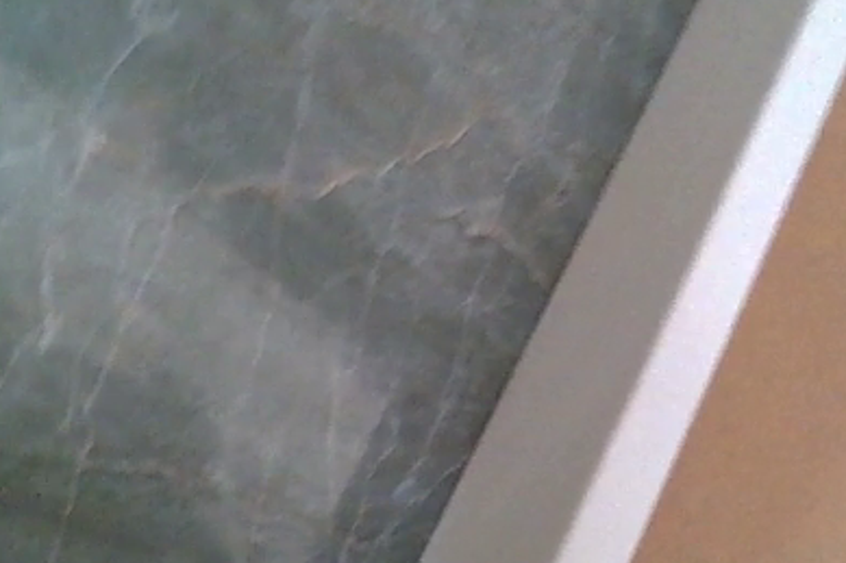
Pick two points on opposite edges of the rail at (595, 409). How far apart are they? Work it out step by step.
Actual span: about 3.1 cm
Endpoints: (517, 371), (677, 450)
Span in pixels = sqrt((677 - 517)^2 + (450 - 371)^2) = 178 px
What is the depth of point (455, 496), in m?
0.143
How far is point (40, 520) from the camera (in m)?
0.098
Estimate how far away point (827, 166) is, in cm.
19.1
